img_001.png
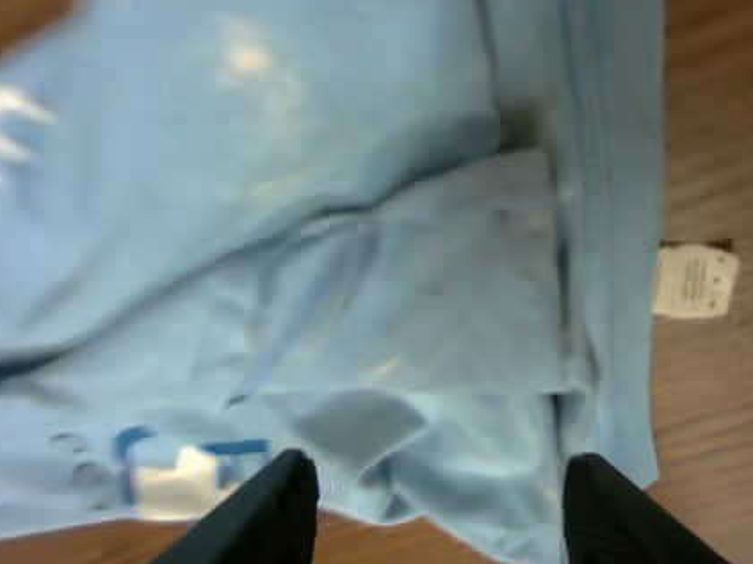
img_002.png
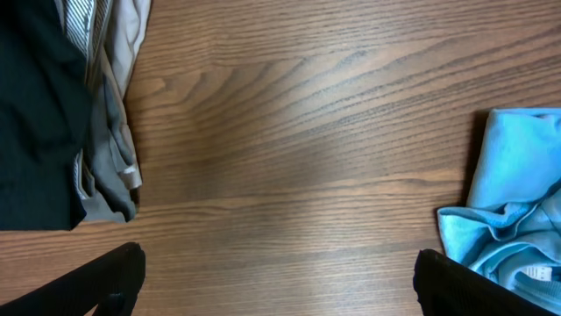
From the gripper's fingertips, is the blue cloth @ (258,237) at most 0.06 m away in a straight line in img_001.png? Nope.
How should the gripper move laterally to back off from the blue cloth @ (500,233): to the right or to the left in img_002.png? Left.
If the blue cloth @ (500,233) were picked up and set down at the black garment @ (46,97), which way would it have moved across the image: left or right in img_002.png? Left.
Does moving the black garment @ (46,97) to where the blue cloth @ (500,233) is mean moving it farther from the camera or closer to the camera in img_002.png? Farther.
